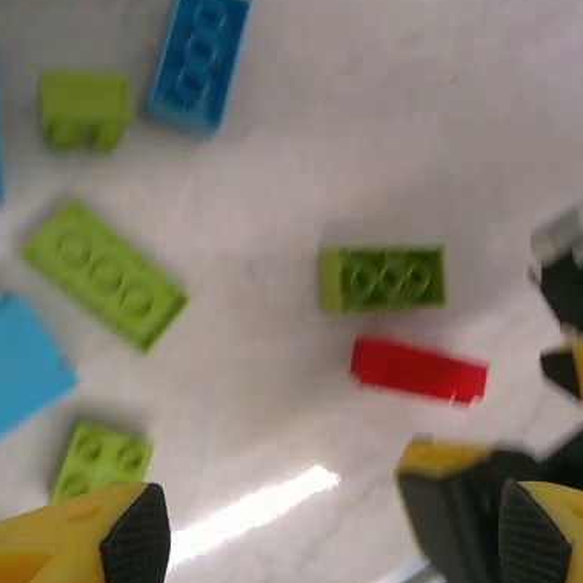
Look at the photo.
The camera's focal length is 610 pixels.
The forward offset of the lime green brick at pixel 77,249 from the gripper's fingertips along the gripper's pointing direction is 158 mm.
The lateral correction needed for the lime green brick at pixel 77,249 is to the left.
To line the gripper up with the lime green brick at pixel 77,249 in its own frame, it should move 102 mm left and 21 mm down.
